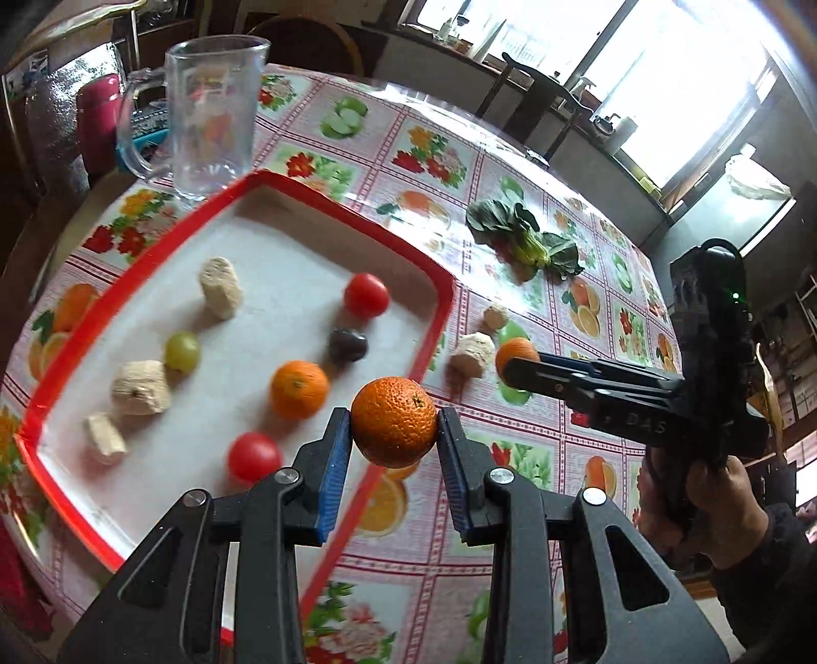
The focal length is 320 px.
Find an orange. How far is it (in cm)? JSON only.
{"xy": [392, 413], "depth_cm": 10.7}
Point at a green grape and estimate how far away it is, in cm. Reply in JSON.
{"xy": [183, 349], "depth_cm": 15.6}
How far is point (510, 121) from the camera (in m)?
1.097
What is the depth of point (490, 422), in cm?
23.8
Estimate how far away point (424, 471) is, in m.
0.200
